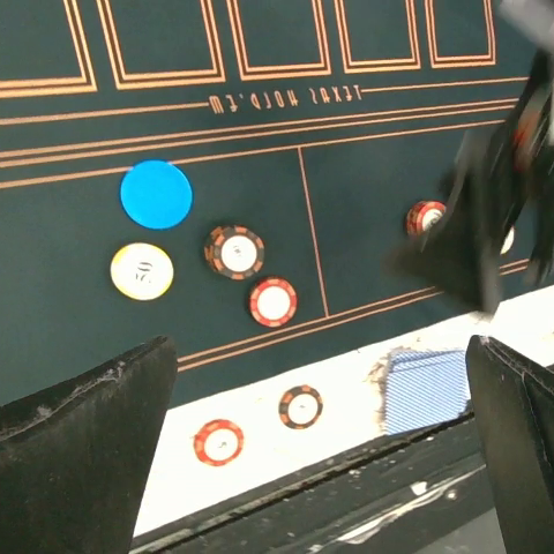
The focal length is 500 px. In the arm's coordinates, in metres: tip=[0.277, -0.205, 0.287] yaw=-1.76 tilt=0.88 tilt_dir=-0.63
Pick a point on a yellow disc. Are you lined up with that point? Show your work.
Yellow disc: at (140, 262)
Spot straight below the gripper: (175, 275)
Error right in the picture ~ -0.026 m
Error up in the picture ~ 0.011 m
Picture right, in the arm's axes = (cos(yaw), sin(yaw)) = (cos(-1.76), sin(-1.76)) = (-0.188, -0.982)
Picture up, in the arm's axes = (-sin(yaw), cos(yaw)) = (0.982, -0.188)
Move = error right * picture right + error up * picture up = -0.026 * (-0.188, -0.982) + 0.011 * (0.982, -0.188) = (0.016, 0.023) m
Target = tip + move = (0.277, -0.205) + (0.016, 0.023) = (0.293, -0.182) m
Distance to move = sqrt(0.016**2 + 0.023**2) = 0.028 m
Lined up (within 0.02 m)? 0.028 >= 0.02, so no
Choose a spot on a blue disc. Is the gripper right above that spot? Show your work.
Blue disc: at (157, 193)
Spot straight below the gripper: (175, 275)
Error right in the picture ~ -0.012 m
Error up in the picture ~ 0.062 m
Picture right, in the arm's axes = (cos(yaw), sin(yaw)) = (cos(-1.76), sin(-1.76)) = (-0.188, -0.982)
Picture up, in the arm's axes = (-sin(yaw), cos(yaw)) = (0.982, -0.188)
Move = error right * picture right + error up * picture up = -0.012 * (-0.188, -0.982) + 0.062 * (0.982, -0.188) = (0.063, 0.000) m
Target = tip + move = (0.277, -0.205) + (0.063, 0.000) = (0.340, -0.205) m
Distance to move = sqrt(0.063**2 + 0.000**2) = 0.063 m
Lined up (within 0.02 m)? 0.063 >= 0.02, so no
